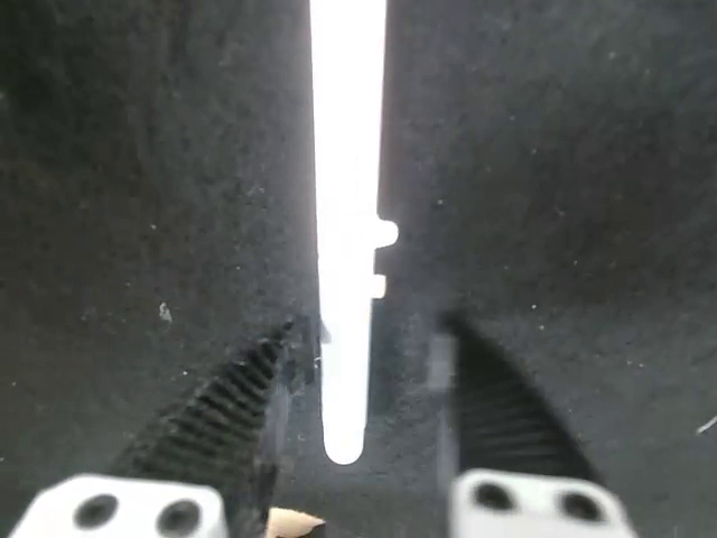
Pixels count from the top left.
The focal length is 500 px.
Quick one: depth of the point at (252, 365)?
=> About 114 mm.
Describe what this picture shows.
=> A long, bright white stick-like object with a rounded end and two small bumps on its side lies on a dark surface, with a gripper's two black fingers reaching in from below.
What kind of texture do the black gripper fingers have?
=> Ridged, with parallel ribs
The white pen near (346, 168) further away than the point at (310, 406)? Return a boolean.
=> False
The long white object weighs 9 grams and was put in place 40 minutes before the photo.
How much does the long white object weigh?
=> The long white object weighs 9 grams.
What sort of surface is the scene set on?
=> A dark, speckled surface
